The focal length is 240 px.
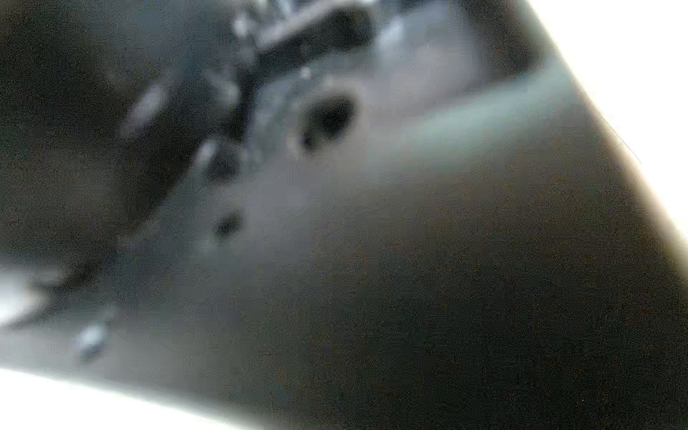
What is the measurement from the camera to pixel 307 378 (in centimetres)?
2.3

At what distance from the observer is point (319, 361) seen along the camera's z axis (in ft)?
0.074

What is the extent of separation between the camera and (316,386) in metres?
0.022

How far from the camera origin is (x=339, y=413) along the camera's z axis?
0.030 m

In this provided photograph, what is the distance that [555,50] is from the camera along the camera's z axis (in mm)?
24

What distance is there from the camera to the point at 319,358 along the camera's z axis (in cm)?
2.3

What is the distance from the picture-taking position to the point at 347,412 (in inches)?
1.17
